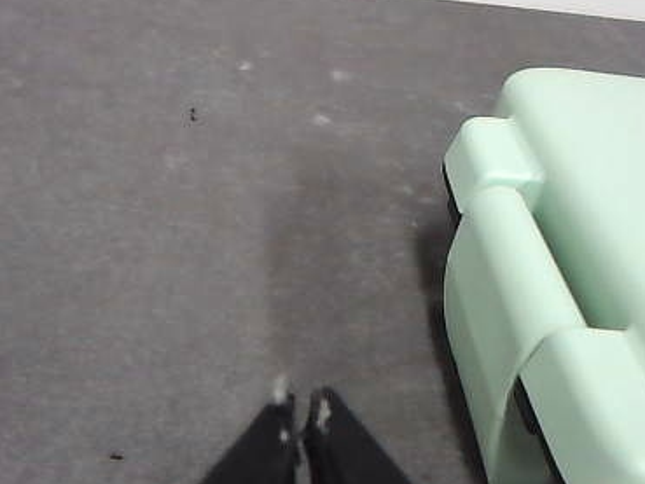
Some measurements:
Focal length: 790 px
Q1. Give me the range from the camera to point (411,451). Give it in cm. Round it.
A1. 27 centimetres

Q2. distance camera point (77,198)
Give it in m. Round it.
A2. 0.36 metres

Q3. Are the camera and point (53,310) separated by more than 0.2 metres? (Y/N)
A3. Y

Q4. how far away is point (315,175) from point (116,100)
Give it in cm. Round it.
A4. 13 centimetres

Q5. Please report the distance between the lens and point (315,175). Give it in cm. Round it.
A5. 41 centimetres

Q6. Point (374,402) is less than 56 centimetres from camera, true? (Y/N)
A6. Y

